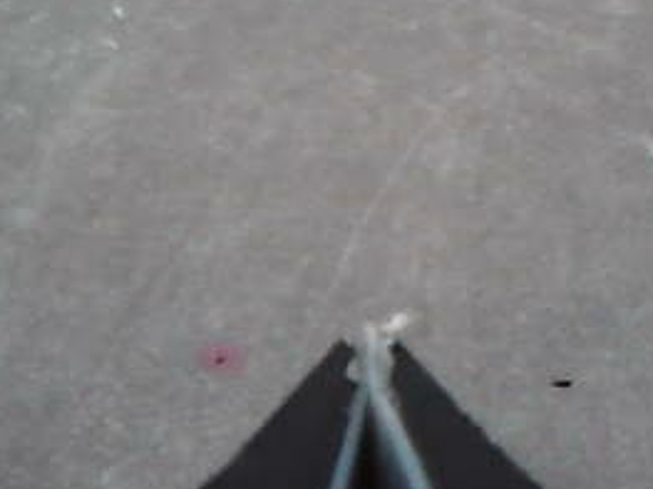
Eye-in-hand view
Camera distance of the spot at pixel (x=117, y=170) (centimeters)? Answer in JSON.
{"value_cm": 35.7}
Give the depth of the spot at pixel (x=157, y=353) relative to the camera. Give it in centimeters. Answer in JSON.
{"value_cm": 29.6}
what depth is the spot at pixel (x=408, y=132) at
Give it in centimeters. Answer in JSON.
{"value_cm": 37.9}
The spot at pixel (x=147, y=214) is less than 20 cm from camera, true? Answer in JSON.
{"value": false}
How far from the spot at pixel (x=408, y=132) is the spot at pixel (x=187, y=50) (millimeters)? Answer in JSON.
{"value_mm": 95}
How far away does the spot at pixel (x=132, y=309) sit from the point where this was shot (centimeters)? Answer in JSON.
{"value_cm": 30.8}
